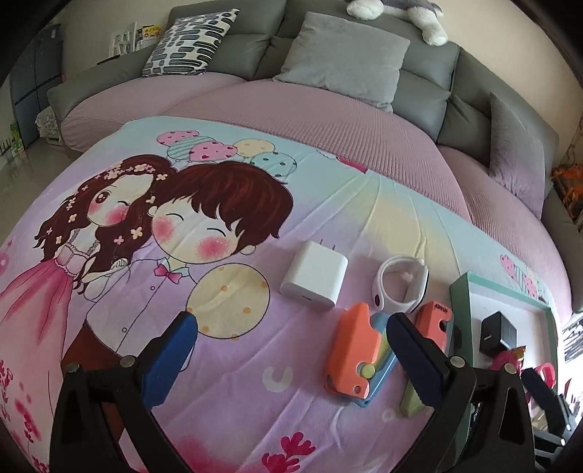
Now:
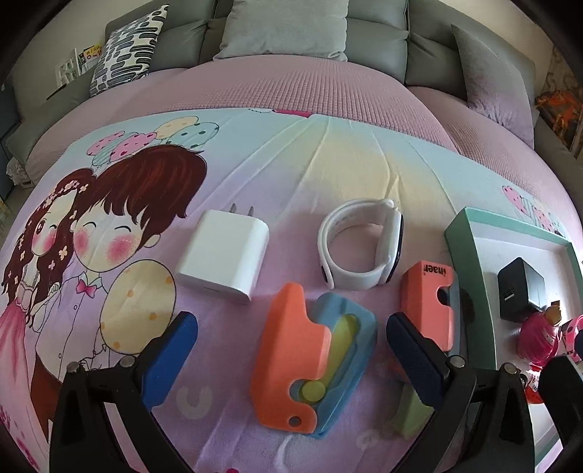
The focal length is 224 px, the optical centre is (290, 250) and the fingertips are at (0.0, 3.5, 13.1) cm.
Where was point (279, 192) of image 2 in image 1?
[347, 237]
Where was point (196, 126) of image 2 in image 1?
[275, 154]
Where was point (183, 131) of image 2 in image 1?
[263, 155]
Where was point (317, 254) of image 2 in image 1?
[373, 287]
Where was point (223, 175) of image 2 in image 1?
[306, 212]
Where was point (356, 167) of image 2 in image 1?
[398, 227]
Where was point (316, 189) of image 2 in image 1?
[371, 239]
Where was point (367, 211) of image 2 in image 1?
[405, 264]
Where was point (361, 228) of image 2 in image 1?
[398, 274]
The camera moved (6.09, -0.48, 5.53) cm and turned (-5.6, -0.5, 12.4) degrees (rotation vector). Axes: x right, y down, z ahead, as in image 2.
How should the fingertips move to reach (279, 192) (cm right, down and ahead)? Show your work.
In image 1: (347, 237)
Lens distortion: small
Corrected for the turn = (347, 237) rotated by (5.6, 0.5, -12.4) degrees = (343, 203)
Parallax in x = 343 - 279 = 64 px
Pixels from centre = 343 - 290 = 53 px
Depth = (focal length * move right - pixels from centre * move ahead) / parallax = (224 * 6.09 - 53 * 5.53) / 64 = (1364.16 - 293.09) / 64 = 1071.07 / 64 = 16.7 cm
Right of the camera = (x - centre x) * depth / focal length = (279 - 290) * 16.7 / 224 = -0.8 cm
Down from the camera = (y - centre y) * depth / focal length = (192 - 250) * 16.7 / 224 = -4.3 cm
From the fingertips = (right, down, depth) - fingertips = (-0.8, -4.3, 16.7) - (0.0, 3.5, 13.1) = (-0.8, -7.8, 3.6) cm
Is that point where the fingertips would close? no
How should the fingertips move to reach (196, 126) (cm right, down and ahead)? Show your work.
In image 1: (275, 154)
Lens distortion: too large to triangulate
Depth by eye ≈ 21.6 cm
Right of the camera ≈ -11.0 cm
Down from the camera ≈ -14.5 cm
From the fingertips = (right, down, depth) - fingertips = (-11.0, -14.5, 21.6) - (0.0, 3.5, 13.1) = (-11.0, -18.0, 8.5) cm
Is that point where the fingertips would close? no
